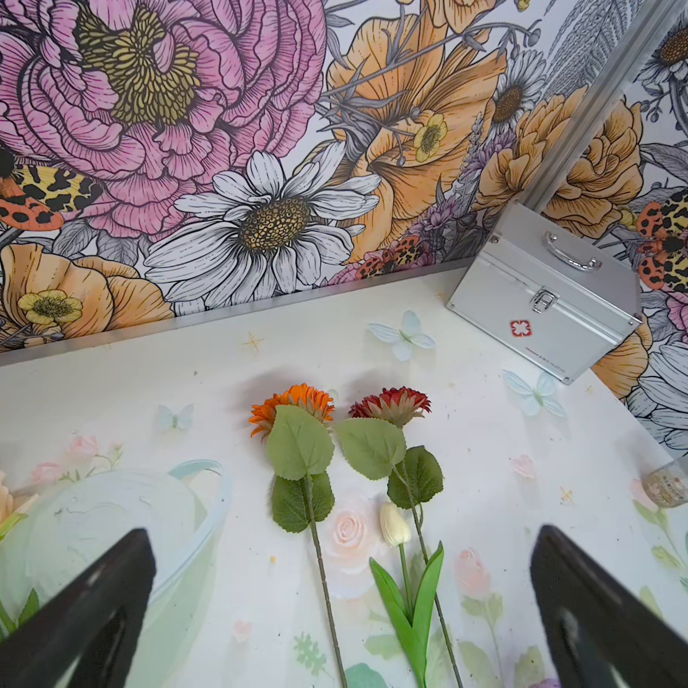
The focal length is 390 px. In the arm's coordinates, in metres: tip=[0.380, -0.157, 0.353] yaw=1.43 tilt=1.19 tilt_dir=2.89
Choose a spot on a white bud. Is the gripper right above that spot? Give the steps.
White bud: at (395, 528)
Going straight down, the gripper lands at: (244, 647)
Error right in the image ~ 0.144 m
Error up in the image ~ 0.098 m
Image right, in the arm's axes = (cos(yaw), sin(yaw)) = (cos(1.43), sin(1.43)) = (0.140, 0.990)
Image up, in the arm's axes = (-sin(yaw), cos(yaw)) = (-0.990, 0.140)
Move = error right * image right + error up * image up = 0.144 * (0.140, 0.990) + 0.098 * (-0.990, 0.140) = (-0.077, 0.156) m
Target = tip + move = (0.380, -0.157) + (-0.077, 0.156) = (0.303, -0.001) m
Length of the move = sqrt((-0.077)**2 + 0.156**2) = 0.174 m
Lined up (within 0.02 m)? 0.174 >= 0.02, so no
